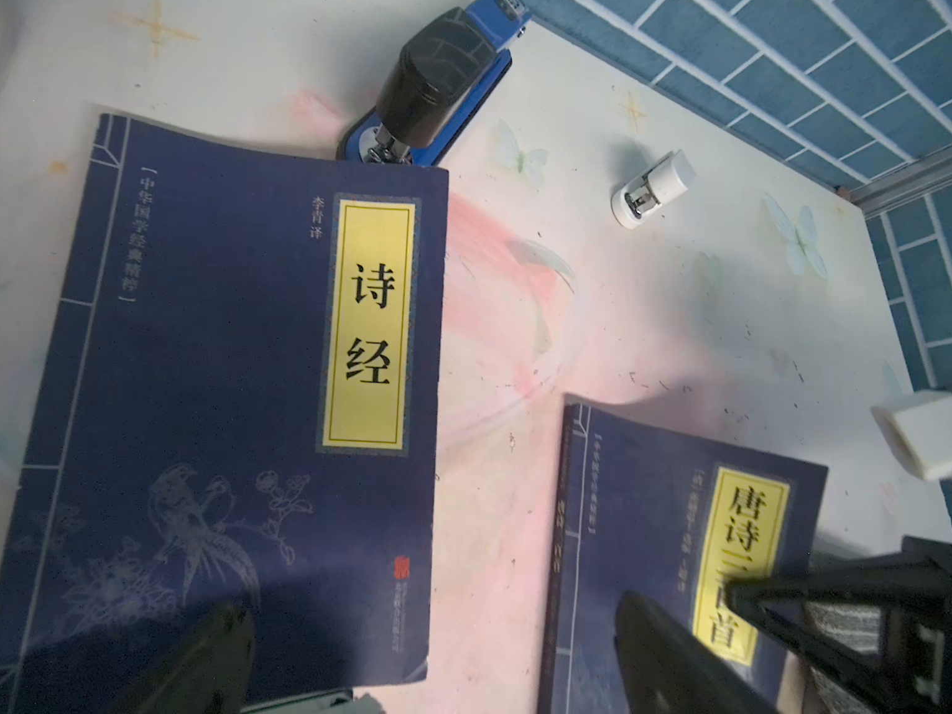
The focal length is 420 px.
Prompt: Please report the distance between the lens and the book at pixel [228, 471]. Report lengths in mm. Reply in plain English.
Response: I'd say 143 mm.

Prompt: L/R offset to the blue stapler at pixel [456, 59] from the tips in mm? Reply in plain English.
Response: That's 9 mm to the right.

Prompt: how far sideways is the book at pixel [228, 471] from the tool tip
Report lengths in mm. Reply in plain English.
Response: Estimate: 70 mm to the left.

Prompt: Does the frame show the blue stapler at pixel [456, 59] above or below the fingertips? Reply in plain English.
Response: In the frame, the blue stapler at pixel [456, 59] is above the fingertips.

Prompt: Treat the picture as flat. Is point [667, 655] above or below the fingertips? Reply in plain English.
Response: Point [667, 655] appears below the fingertips in the picture.

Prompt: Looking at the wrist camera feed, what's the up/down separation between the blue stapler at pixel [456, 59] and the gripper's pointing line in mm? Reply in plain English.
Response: Target offset 115 mm up.

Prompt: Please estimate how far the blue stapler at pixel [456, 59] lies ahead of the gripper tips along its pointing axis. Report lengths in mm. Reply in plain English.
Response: 140 mm forward.

